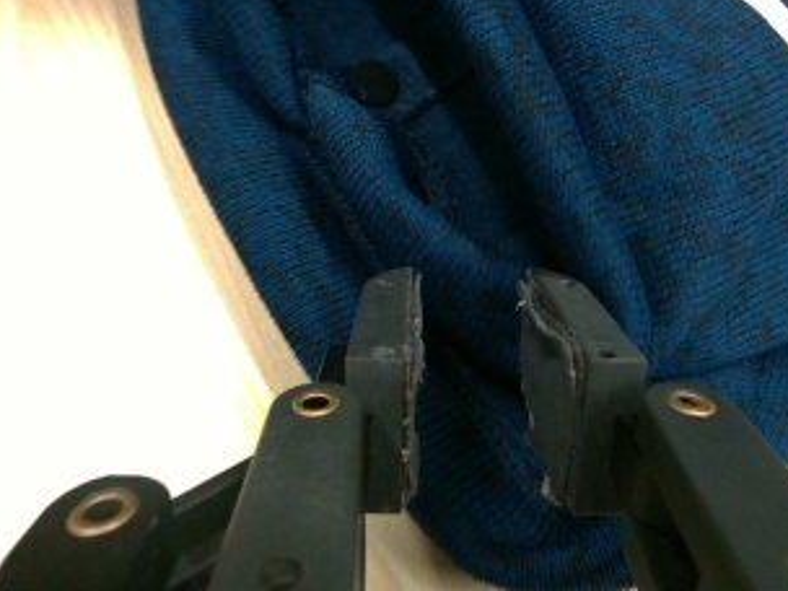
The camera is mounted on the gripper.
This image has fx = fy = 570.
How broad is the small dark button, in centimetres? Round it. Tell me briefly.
Just about 1 cm.

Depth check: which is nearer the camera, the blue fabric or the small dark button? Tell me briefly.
Should be the blue fabric.

